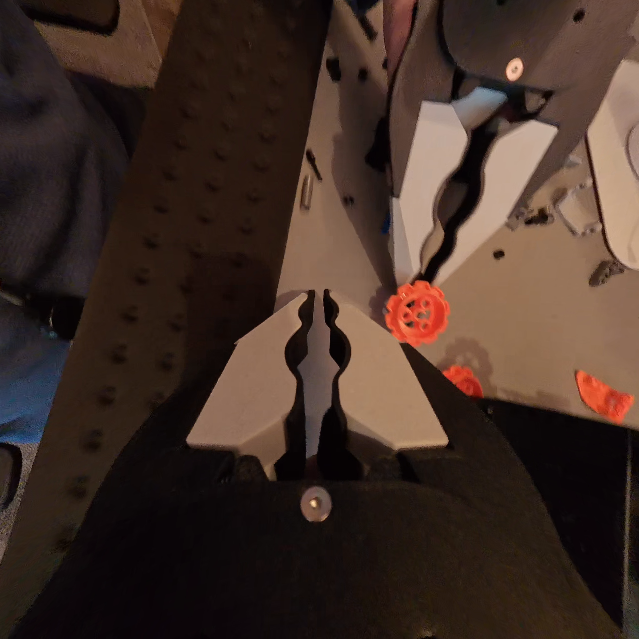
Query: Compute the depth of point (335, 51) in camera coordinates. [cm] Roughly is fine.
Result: 22 centimeters
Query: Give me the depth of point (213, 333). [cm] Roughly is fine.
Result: 15 centimeters
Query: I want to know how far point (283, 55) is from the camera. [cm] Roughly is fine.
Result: 18 centimeters
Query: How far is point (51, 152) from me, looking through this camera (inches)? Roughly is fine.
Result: 6 inches
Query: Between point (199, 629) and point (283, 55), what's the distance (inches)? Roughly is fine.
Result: 11 inches
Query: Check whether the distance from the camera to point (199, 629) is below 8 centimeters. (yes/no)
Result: yes
